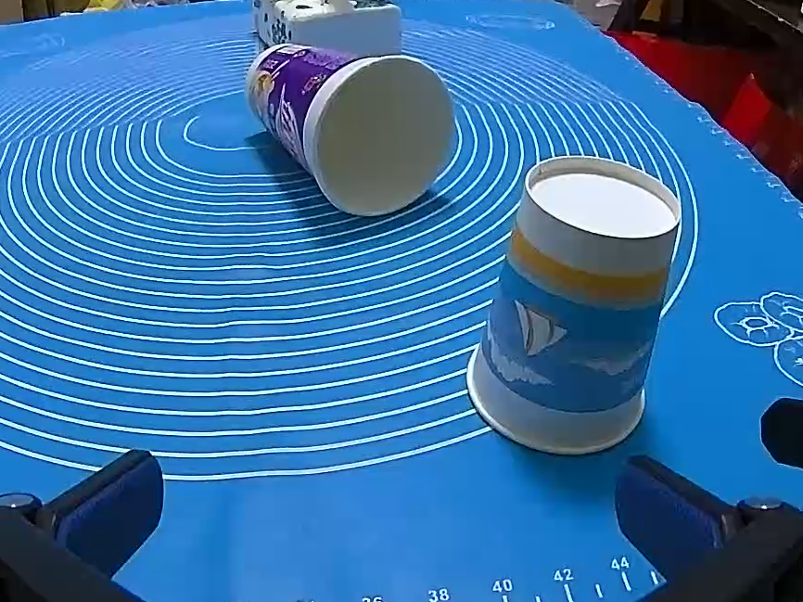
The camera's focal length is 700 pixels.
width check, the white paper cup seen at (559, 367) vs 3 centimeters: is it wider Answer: Yes
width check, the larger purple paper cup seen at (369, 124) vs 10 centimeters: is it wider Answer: No
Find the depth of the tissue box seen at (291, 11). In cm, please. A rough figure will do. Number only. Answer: 48
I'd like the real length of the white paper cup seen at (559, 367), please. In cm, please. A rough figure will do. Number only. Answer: 10
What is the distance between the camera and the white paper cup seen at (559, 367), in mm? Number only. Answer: 215
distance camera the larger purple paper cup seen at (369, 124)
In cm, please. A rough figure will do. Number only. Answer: 32
